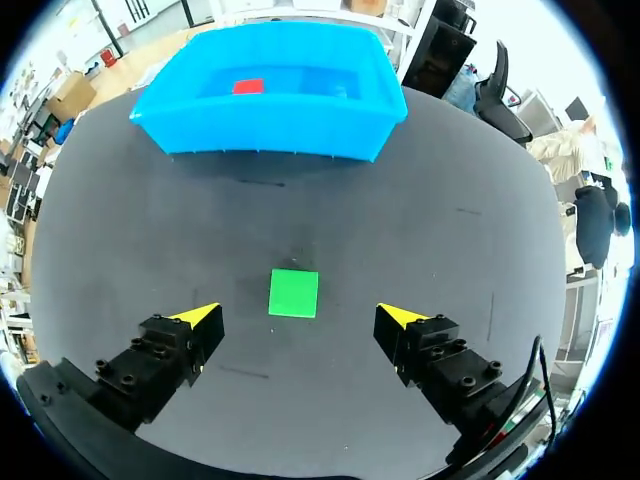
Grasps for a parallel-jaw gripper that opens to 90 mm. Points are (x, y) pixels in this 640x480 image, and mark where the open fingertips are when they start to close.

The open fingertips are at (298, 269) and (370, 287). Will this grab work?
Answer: No

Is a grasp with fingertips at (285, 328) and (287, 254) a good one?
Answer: Yes

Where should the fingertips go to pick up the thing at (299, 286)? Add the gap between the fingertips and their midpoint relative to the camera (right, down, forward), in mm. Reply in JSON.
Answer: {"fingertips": [[258, 289], [330, 293]], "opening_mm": 51, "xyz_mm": [-10, 41, 145]}

